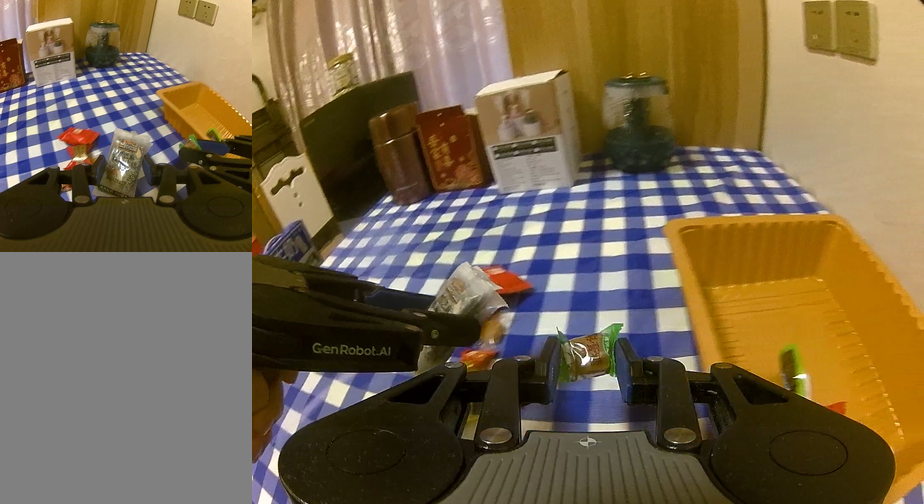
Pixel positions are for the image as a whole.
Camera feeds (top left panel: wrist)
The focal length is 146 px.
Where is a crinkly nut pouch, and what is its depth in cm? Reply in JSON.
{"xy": [125, 163], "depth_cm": 14.6}
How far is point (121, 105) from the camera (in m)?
0.37
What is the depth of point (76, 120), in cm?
31.3
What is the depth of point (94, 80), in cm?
43.2
